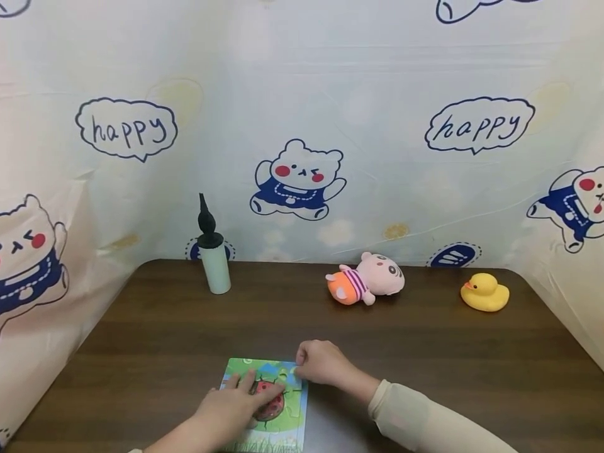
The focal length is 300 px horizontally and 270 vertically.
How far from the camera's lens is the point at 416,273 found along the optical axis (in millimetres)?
810

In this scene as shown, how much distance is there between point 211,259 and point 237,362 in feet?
0.761

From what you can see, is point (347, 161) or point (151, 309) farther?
point (151, 309)

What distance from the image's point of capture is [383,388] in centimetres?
39.6

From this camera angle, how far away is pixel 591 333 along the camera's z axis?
56.2 centimetres

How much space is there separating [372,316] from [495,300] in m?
0.286

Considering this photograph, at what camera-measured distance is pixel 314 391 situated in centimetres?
50.5

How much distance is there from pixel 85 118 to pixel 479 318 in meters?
0.895

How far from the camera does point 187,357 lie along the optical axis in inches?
22.42

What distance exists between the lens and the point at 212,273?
669 mm

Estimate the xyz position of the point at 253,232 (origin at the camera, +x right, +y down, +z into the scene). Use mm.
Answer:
(-115, 15, 724)

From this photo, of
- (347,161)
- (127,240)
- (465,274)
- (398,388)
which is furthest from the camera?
(465,274)

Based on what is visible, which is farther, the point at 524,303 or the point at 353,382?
the point at 524,303

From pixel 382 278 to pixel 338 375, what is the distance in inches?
11.28

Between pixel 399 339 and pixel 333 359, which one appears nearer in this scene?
pixel 333 359

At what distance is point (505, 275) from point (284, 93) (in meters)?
0.750

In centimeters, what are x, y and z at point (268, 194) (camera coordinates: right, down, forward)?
(-7.1, -7.6, 64.4)

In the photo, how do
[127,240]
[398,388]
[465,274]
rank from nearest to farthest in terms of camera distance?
[398,388] → [127,240] → [465,274]

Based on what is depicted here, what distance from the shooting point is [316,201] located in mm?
651

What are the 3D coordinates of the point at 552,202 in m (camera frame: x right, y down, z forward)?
(0.572, -0.061, 0.642)

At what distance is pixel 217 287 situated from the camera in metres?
0.695

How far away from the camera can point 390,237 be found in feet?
2.357

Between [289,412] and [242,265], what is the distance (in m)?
0.406
